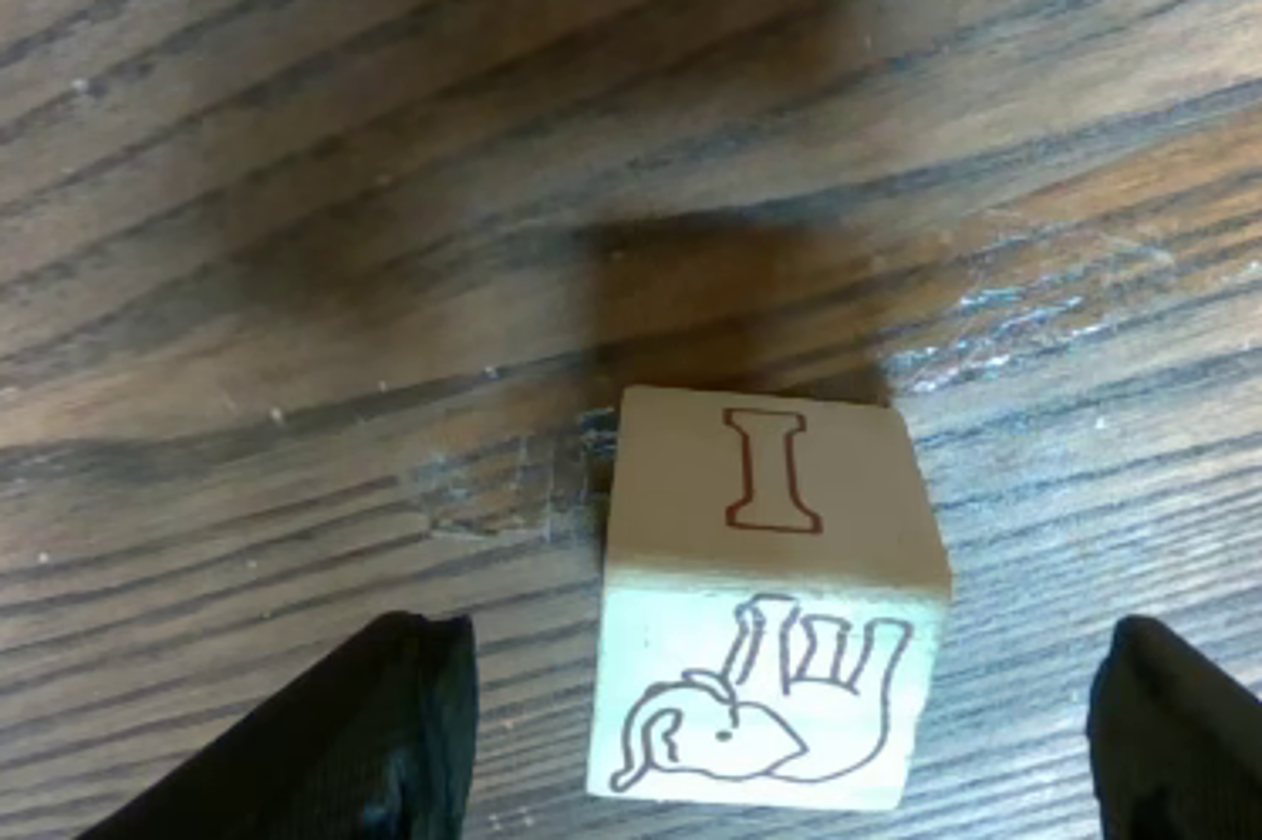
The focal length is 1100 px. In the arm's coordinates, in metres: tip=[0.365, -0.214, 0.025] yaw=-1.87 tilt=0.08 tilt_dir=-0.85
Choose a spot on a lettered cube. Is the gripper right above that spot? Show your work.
Lettered cube: pixel (760, 592)
Where the gripper would land: (735, 675)
Offset right in the picture ≈ 0.001 m
Offset up in the picture ≈ 0.009 m
Picture right, in the arm's axes = (cos(yaw), sin(yaw)) = (cos(-1.87), sin(-1.87)) = (-0.295, -0.956)
Picture up, in the arm's axes = (-sin(yaw), cos(yaw)) = (0.956, -0.295)
Move = offset right × picture right + offset up × picture up = 0.001 × (-0.295, -0.956) + 0.009 × (0.956, -0.295) = (0.008, -0.004) m
New position = tip + move = (0.365, -0.214) + (0.008, -0.004) = (0.373, -0.218) m
Length of the move = √(0.008² + (-0.004)²) = 0.009 m
Lined up (within 0.02 m)? 0.009 < 0.02, so yes
